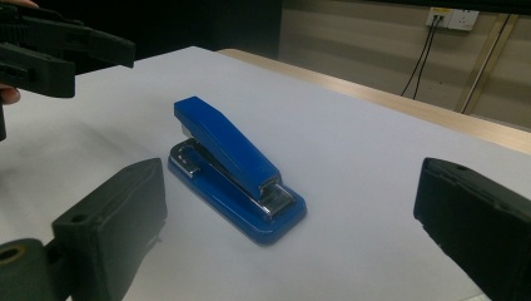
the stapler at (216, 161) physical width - 0.057 metres
